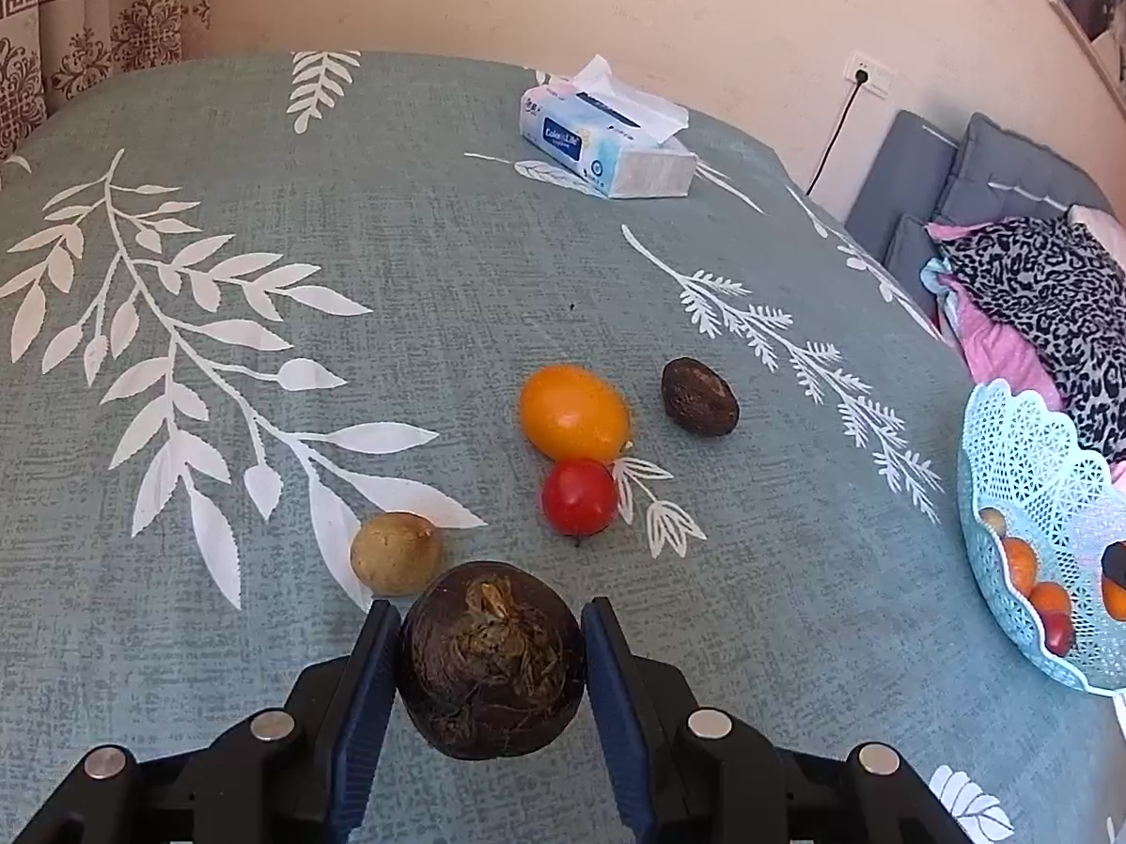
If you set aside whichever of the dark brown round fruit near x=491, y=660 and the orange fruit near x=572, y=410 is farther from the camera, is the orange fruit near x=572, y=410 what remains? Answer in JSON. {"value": "no"}
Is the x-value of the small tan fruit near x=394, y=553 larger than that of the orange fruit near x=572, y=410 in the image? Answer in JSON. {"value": "no"}
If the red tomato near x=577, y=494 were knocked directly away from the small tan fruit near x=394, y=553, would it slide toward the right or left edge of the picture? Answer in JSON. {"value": "right"}
